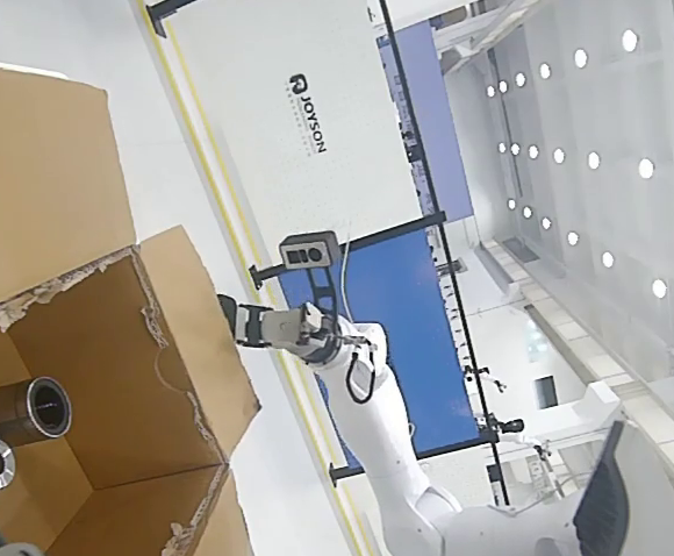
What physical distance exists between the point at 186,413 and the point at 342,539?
3.239m

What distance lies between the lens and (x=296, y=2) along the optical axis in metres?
2.979

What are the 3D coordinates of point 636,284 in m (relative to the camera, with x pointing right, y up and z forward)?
(3.853, -0.060, 7.218)

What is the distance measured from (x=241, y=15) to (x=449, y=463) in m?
2.859

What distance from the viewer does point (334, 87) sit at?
3.039 meters

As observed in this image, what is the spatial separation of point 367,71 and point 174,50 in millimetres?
984

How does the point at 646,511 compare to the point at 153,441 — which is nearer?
the point at 646,511

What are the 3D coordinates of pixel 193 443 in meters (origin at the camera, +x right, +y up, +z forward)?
(-0.140, -0.158, 0.524)

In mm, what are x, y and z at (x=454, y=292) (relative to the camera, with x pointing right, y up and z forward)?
(674, -83, 3240)

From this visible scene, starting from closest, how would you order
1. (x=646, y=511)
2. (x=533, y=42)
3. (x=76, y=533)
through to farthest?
(x=646, y=511)
(x=76, y=533)
(x=533, y=42)

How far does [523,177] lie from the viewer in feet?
27.794

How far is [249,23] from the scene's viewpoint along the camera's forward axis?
3034 millimetres

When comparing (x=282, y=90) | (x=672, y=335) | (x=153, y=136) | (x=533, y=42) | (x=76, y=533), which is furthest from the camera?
(x=533, y=42)

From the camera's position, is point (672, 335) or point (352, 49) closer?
point (352, 49)

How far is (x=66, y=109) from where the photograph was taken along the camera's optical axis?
392 mm

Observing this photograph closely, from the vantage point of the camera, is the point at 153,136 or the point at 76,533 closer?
the point at 76,533

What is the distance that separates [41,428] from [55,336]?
0.402 ft

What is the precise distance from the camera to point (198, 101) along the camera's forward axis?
10.310ft

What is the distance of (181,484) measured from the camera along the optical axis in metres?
0.509

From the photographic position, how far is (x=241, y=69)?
308.1 centimetres

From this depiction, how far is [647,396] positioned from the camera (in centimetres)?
687.6

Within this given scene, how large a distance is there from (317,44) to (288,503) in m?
2.296

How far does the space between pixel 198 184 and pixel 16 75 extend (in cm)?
272.5
